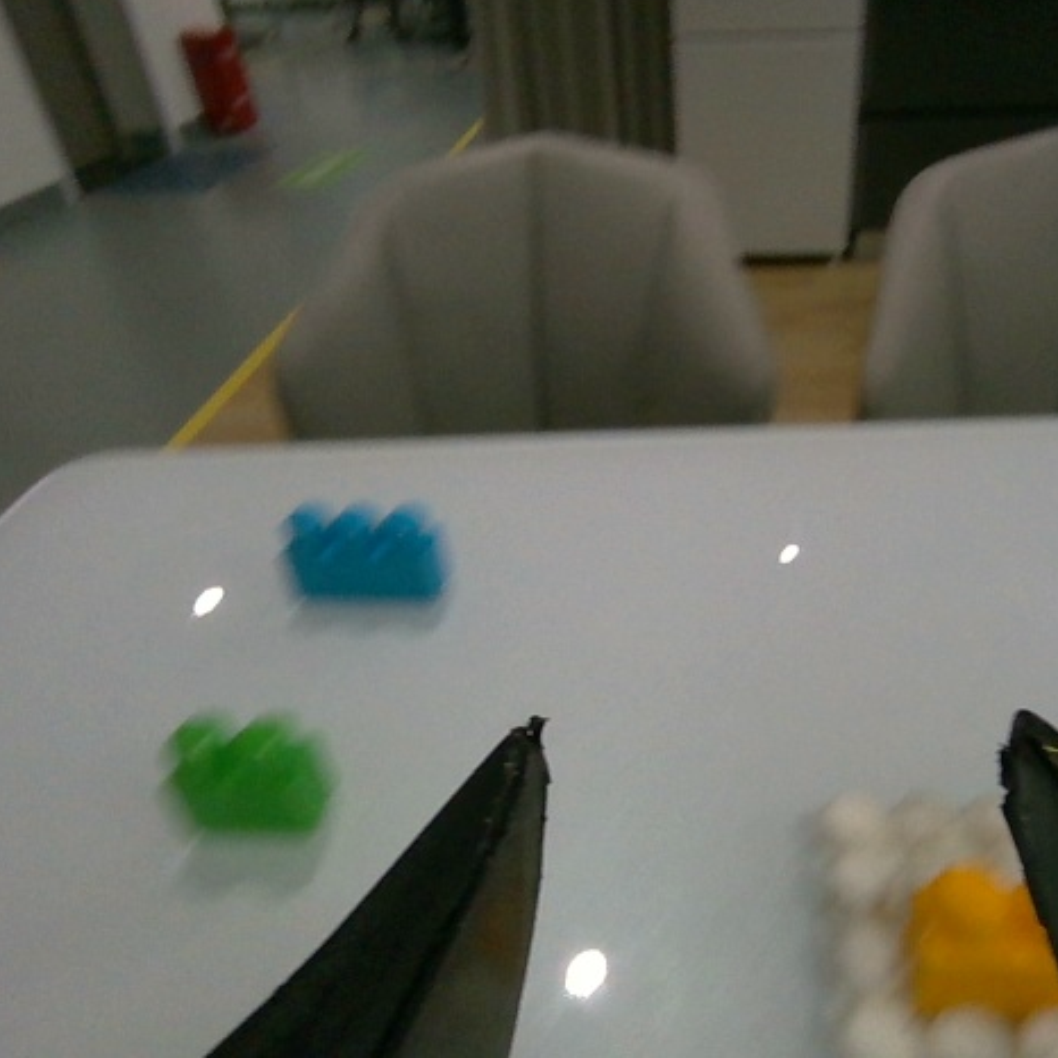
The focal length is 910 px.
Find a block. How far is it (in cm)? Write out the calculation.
Position in the image: (357, 552)
Opposite edges: (287, 551), (441, 551)
Size in pixels = 441 − 287 = 154 px
Physical size ≈ 10.0 cm
Depth = focal length × physical size ÷ size in pixels = 910 × 10.0 ÷ 154 = 59.1 cm
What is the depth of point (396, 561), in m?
0.571
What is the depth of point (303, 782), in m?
0.425
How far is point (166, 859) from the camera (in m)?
0.441
